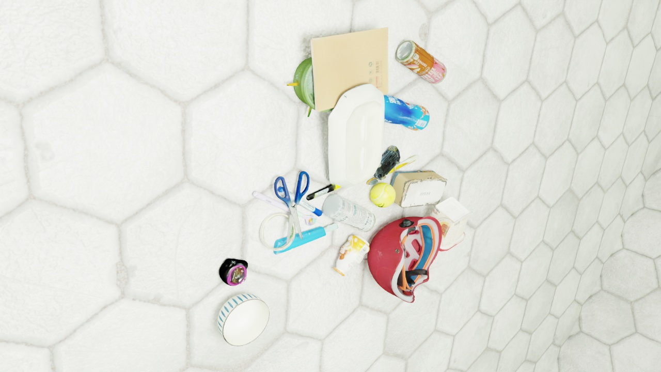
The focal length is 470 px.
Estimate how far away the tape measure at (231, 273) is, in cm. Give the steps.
Endpoints: (218, 272), (246, 272)
True span ≈ 6.1 cm
Apparent span = 246 - 218 = 28 px
Depth = focal length * true span / apparent span = 470 * 6.1 / 28 = 102.4 cm
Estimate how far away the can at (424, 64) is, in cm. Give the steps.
Endpoints: (398, 45), (443, 79)
True span ≈ 13.9 cm
Apparent span = sqrt((443 - 398)^2 + (79 - 45)^2) = 56 px
Depth = focal length * true span / apparent span = 470 * 13.9 / 56 = 116.7 cm
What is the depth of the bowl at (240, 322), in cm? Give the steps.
Endpoints: (243, 293), (243, 345)
True span ≈ 11.7 cm
Apparent span = 345 - 293 = 52 px
Depth = focal length * true span / apparent span = 470 * 11.7 / 52 = 105.8 cm
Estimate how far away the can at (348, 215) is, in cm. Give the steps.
Endpoints: (324, 201), (374, 226)
True span ≈ 13.8 cm
Apparent span = sqrt((374 - 324)^2 + (226 - 201)^2) = 56 px
Depth = focal length * true span / apparent span = 470 * 13.8 / 56 = 115.8 cm
